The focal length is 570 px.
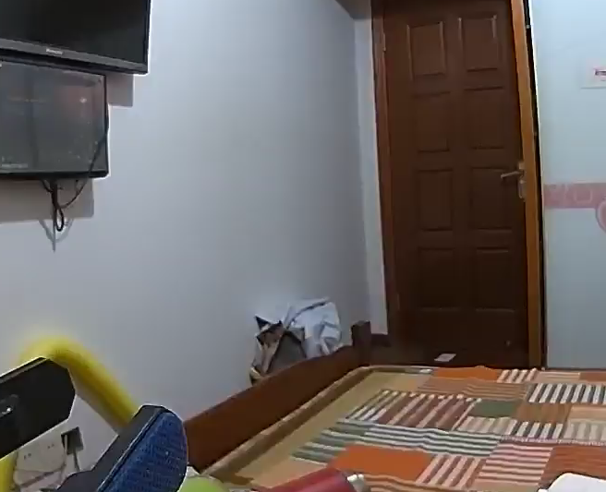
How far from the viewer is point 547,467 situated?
86.2 centimetres

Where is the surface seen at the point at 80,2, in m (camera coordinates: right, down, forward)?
(-0.632, -0.648, 1.377)

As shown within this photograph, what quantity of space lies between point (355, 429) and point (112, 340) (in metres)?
0.81

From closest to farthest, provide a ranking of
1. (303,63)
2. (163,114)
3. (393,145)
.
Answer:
(163,114) < (303,63) < (393,145)

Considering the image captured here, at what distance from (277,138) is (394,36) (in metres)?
1.09

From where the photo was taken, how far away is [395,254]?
3.08 m

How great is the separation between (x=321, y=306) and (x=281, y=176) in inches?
22.68

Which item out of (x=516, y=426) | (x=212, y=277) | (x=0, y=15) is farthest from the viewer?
(x=212, y=277)

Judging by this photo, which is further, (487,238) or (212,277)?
(487,238)

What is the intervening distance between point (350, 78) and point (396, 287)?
3.840 ft

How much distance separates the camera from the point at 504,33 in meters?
2.66

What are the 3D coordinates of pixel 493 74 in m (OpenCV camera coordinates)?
(0.946, -0.887, 2.711)

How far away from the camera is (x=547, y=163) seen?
2.08 m

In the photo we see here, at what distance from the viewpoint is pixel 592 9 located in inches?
75.41

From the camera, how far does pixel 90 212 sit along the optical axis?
1550mm

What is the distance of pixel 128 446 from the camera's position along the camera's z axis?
101 mm

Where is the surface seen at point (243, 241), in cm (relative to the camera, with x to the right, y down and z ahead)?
(-22.9, -1.8, 218.9)

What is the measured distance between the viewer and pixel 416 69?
9.639ft

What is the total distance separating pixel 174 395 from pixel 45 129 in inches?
36.88

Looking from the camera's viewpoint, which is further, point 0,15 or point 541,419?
point 0,15

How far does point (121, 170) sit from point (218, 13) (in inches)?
30.76

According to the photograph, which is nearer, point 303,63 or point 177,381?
point 177,381

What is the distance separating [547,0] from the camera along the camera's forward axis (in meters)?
2.01
